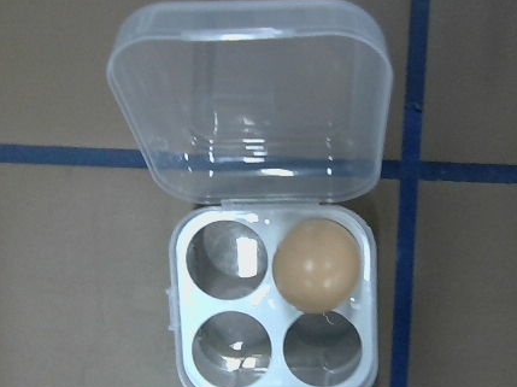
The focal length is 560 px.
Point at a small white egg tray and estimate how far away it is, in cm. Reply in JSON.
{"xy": [277, 386], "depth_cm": 28.4}
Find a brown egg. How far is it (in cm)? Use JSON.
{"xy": [318, 256], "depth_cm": 25.1}
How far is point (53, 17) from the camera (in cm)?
29.2
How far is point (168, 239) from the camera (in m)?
0.307
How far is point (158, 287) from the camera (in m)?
0.311
